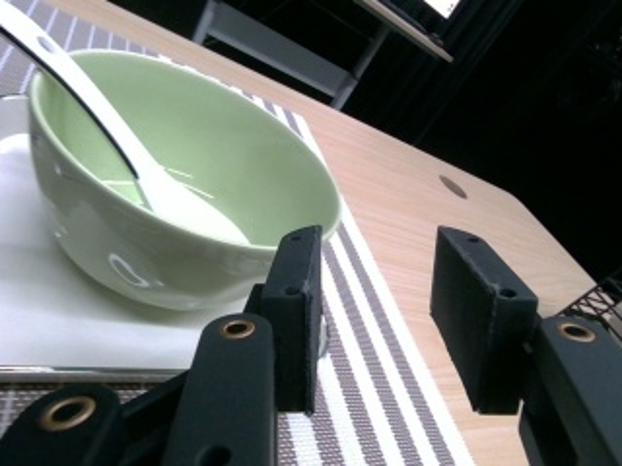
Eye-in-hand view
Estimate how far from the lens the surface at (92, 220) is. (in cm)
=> Approx. 13.6 centimetres
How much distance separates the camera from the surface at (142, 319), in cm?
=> Approx. 17.7 centimetres
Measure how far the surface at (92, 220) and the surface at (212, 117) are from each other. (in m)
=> Approx. 0.105 metres
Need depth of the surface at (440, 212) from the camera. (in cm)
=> Approx. 47.2 centimetres
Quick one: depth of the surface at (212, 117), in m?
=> Approx. 0.224 metres
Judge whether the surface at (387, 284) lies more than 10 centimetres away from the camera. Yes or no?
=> Yes
